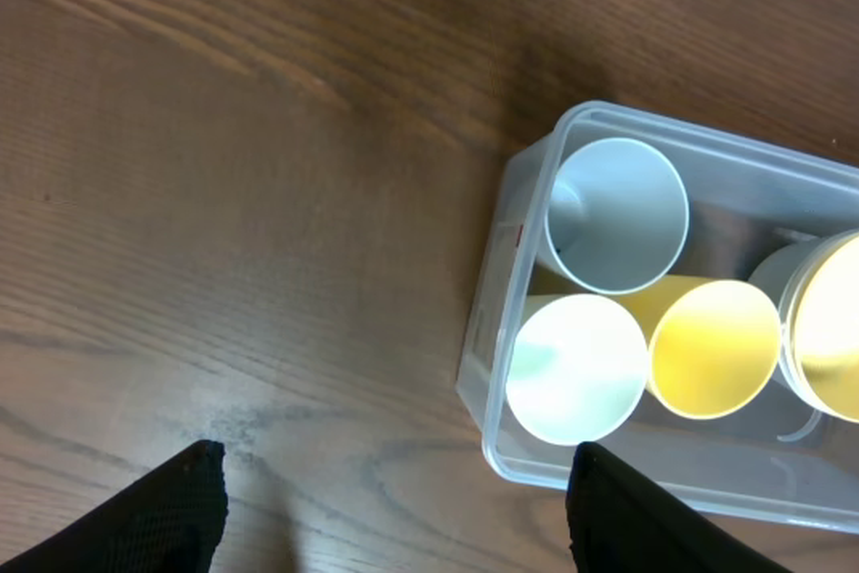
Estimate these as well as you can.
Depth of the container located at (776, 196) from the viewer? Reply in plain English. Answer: Its depth is about 311mm.
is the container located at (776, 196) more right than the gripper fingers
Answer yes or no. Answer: Yes
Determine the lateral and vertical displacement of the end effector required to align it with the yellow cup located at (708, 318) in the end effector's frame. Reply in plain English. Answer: It's 172mm right and 68mm down in the gripper's frame.
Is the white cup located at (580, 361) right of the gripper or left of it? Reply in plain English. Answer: Right, as far as I can tell.
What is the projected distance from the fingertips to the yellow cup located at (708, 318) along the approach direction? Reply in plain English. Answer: 174mm forward.
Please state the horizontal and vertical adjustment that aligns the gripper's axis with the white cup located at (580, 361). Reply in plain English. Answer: To center the white cup located at (580, 361) on the tool axis, the gripper moves 96mm right and 80mm down.
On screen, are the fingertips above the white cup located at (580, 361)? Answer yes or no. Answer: No.
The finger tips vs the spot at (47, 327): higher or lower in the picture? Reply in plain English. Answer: In the picture, the finger tips appear lower than the spot at (47, 327).
